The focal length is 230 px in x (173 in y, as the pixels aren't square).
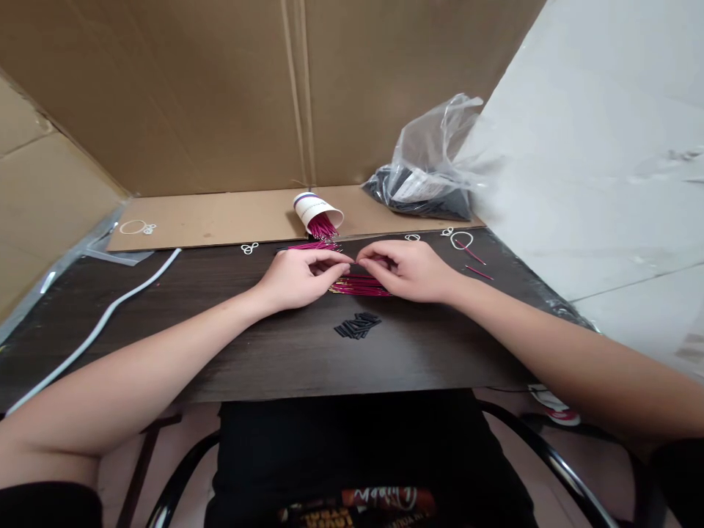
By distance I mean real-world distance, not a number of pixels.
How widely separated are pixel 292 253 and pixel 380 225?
237 mm

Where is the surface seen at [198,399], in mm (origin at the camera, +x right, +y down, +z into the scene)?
(-179, 209, 251)

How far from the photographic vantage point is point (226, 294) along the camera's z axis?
1.142 feet

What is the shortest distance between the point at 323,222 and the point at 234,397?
36.4 cm

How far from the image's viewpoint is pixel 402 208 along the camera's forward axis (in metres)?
0.448

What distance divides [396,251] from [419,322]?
0.142m

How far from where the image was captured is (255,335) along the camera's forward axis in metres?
0.302

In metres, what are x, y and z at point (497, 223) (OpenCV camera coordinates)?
(0.263, -0.098, 0.462)

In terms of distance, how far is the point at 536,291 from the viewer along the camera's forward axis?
0.400m

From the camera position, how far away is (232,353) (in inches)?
11.23

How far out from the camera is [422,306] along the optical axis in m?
0.354

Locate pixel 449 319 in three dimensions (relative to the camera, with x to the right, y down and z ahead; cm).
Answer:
(13.7, 10.4, 34.8)

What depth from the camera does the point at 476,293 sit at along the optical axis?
11.23 inches

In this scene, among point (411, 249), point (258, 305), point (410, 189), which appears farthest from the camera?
point (410, 189)

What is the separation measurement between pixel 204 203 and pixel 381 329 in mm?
479

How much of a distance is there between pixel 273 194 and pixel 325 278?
33.9cm

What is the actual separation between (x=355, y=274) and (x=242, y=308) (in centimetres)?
18.5

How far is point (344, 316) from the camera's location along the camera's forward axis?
0.330m

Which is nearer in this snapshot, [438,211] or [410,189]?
[410,189]

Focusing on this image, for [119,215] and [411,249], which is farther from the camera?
[119,215]

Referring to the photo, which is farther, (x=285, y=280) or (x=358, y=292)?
(x=358, y=292)

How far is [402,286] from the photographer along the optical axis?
0.953 feet

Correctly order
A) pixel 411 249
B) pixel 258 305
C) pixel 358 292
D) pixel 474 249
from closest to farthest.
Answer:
pixel 258 305
pixel 411 249
pixel 358 292
pixel 474 249
